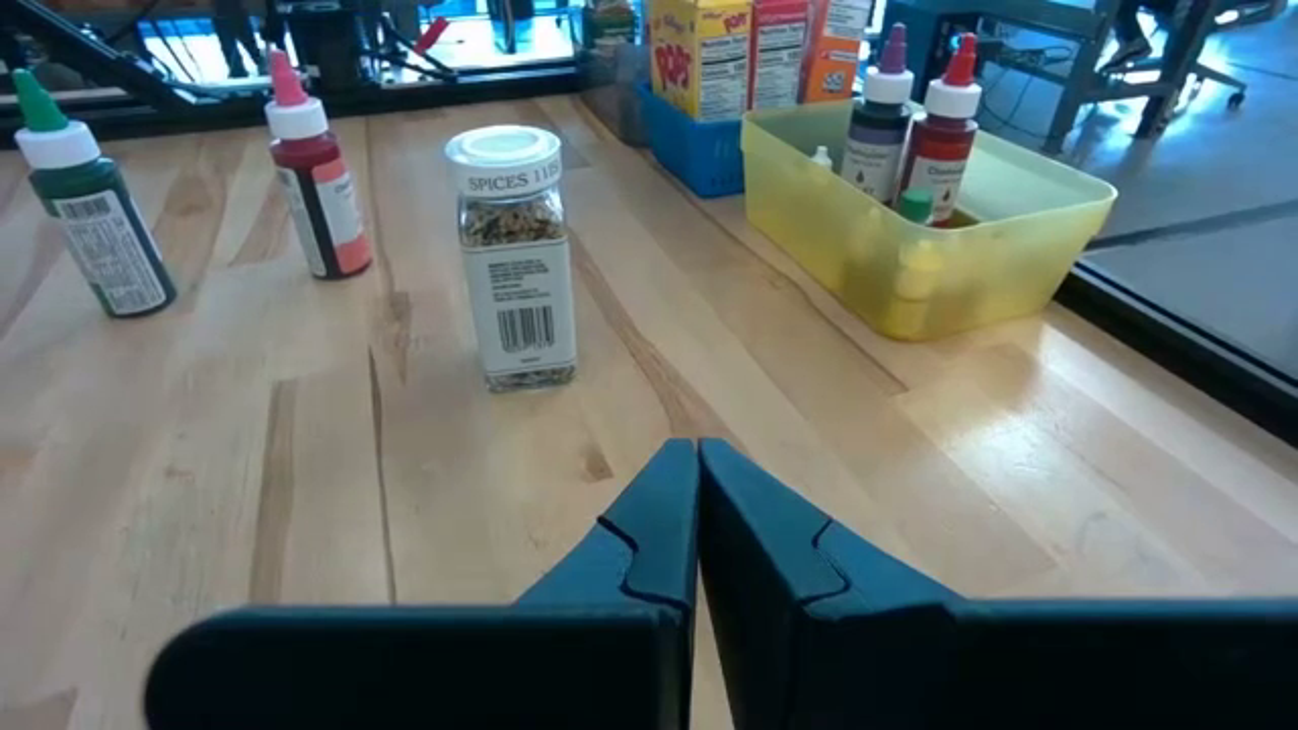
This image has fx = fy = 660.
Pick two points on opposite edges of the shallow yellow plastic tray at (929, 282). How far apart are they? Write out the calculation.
True size ≈ 18.2 cm
Opposite edges: (748, 191), (1070, 265)
Size in the image = sqrt((1070 - 748)^2 + (265 - 191)^2) = 330 px
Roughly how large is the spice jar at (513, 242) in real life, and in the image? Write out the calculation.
True size ≈ 11.1 cm
Opposite edges: (499, 125), (531, 385)
Size in the image = sqrt((531 - 499)^2 + (385 - 125)^2) = 262 px
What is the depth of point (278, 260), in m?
0.400
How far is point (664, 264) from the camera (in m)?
0.397
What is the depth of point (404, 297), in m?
0.369
